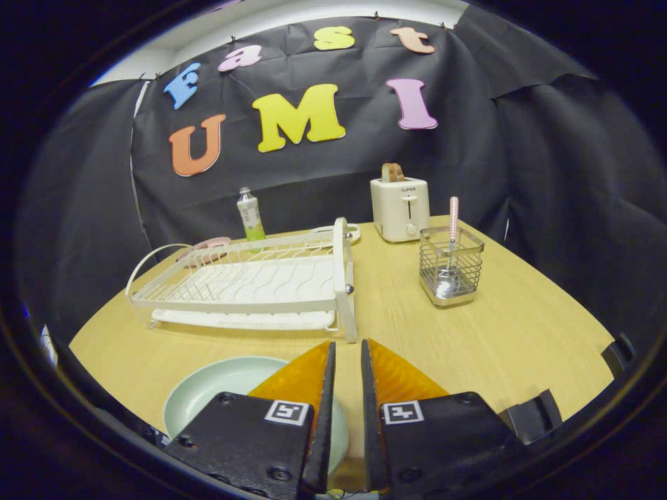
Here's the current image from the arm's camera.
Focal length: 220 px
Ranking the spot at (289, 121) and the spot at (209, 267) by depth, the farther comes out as the spot at (289, 121).
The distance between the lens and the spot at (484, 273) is 34.0 centimetres.
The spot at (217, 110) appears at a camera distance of 68.8 centimetres.
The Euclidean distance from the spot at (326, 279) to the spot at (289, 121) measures 73.8 centimetres.
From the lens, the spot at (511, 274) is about 31.3 centimetres away.
